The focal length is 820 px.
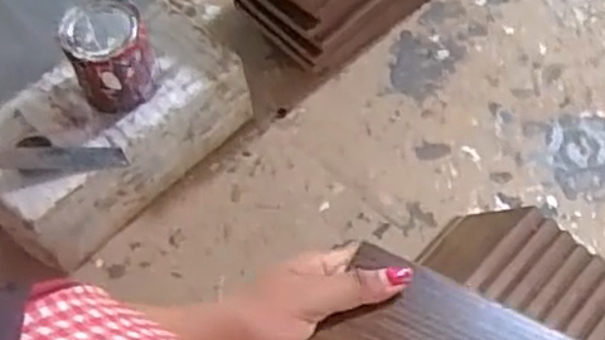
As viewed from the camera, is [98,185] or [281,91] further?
[281,91]

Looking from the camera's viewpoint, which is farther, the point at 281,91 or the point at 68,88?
the point at 281,91

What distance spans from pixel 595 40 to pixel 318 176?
1.072 ft

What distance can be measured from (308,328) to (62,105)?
33.3 cm

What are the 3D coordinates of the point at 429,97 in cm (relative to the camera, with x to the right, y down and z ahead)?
(12.4, -7.1, 79.5)

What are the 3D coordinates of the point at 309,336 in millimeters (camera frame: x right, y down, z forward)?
(4, 96, 474)

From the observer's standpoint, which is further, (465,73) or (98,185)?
(465,73)

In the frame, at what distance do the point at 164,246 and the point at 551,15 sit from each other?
1.513 ft

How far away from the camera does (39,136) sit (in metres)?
0.67

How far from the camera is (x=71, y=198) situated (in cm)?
65.1

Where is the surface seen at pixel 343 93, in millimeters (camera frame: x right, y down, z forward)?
(41, -75, 804)

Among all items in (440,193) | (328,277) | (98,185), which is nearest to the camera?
(328,277)

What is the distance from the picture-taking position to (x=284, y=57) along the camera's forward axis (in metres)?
0.80

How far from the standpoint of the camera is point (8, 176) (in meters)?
0.65

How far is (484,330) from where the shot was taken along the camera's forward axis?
475 mm

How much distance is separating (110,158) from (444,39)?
363 mm

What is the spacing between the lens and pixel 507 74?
0.81 meters

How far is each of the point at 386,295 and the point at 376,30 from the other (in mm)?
395

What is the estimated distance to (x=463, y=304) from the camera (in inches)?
19.14

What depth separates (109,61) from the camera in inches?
24.59

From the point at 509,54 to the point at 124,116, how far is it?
0.39m

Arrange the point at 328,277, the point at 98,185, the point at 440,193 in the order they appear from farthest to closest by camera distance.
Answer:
the point at 440,193
the point at 98,185
the point at 328,277

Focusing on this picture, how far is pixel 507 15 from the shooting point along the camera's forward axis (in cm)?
84.4
